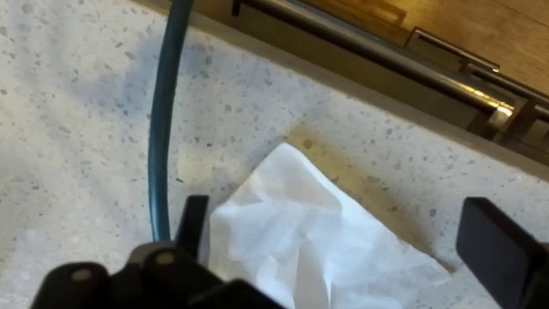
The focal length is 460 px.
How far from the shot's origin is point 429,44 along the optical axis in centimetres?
82.2

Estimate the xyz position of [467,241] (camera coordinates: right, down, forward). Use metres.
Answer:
(0.063, 0.029, 0.158)

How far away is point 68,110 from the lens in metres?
0.208

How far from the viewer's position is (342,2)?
1066mm

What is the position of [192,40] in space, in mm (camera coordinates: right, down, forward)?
(-35, -49, 197)

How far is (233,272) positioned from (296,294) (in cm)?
3.6

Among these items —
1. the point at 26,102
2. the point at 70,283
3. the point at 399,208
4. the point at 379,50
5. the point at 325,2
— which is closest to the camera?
the point at 70,283

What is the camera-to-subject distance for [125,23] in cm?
19.3

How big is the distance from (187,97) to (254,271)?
0.098 meters

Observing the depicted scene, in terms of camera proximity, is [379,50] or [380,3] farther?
[380,3]

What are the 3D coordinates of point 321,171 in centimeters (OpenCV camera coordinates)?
(2.2, 0.8, 22.6)

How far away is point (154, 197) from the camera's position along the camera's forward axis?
198 mm

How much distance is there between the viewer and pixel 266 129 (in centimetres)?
21.6

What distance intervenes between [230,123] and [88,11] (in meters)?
0.077

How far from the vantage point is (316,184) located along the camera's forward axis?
0.221 meters

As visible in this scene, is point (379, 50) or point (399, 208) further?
point (379, 50)

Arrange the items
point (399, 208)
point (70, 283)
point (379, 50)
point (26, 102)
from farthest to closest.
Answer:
point (379, 50)
point (399, 208)
point (26, 102)
point (70, 283)

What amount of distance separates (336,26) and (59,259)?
0.200 m

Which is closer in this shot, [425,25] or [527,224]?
[527,224]

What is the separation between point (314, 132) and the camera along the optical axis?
21.7cm

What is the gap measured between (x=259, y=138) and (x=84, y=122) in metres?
0.082

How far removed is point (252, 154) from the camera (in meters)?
0.221

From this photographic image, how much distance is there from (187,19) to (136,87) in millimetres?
39
